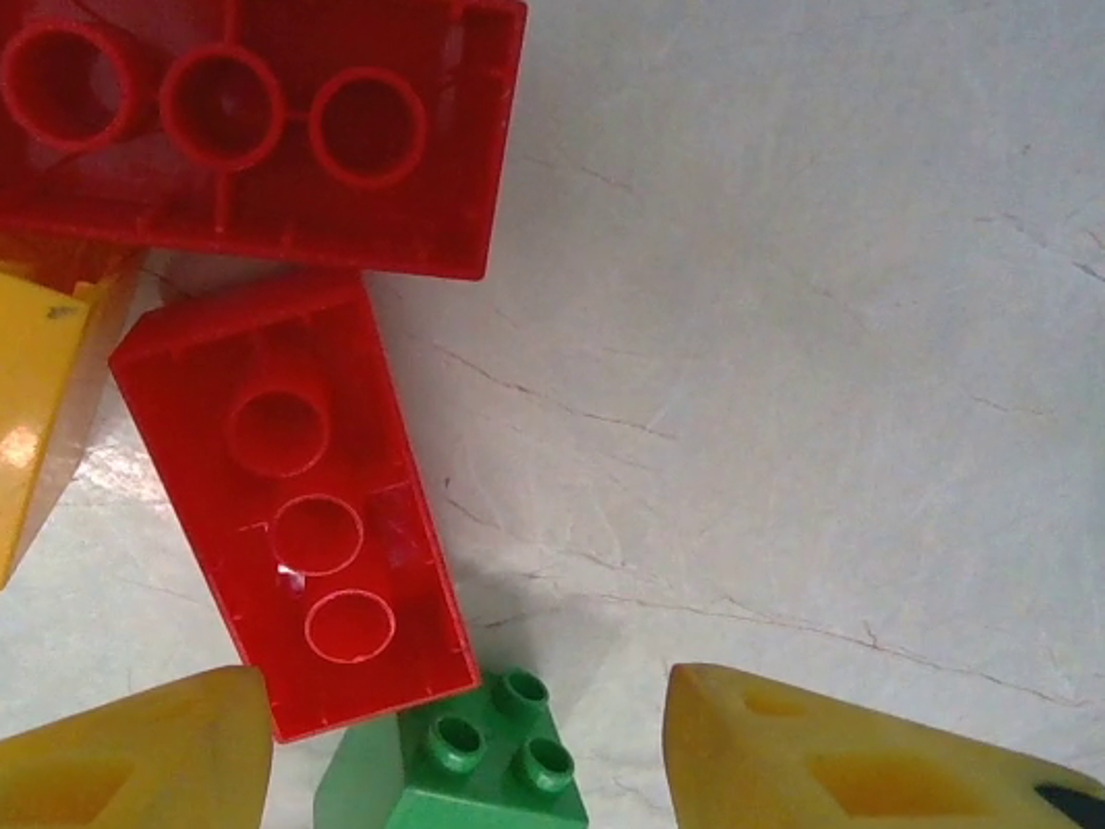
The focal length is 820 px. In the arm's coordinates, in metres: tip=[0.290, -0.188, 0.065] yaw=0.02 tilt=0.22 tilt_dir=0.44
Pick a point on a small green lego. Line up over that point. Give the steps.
Small green lego: at (455, 803)
Going straight down, the gripper lands at: (425, 577)
Error right in the picture ~ 0.001 m
Error up in the picture ~ -0.032 m
Picture right, in the arm's axes = (cos(yaw), sin(yaw)) = (cos(0.02), sin(0.02)) = (1.000, 0.020)
Picture up, in the arm's axes = (-sin(yaw), cos(yaw)) = (-0.020, 1.000)
Move = error right * picture right + error up * picture up = 0.001 * (1.000, 0.020) + (-0.032) * (-0.020, 1.000) = (0.002, -0.032) m
Target = tip + move = (0.290, -0.188) + (0.002, -0.032) = (0.292, -0.220) m
Distance to move = sqrt(0.002**2 + (-0.032)**2) = 0.032 m
Lined up before the move (within 0.02 m)? 0.032 >= 0.02, so no
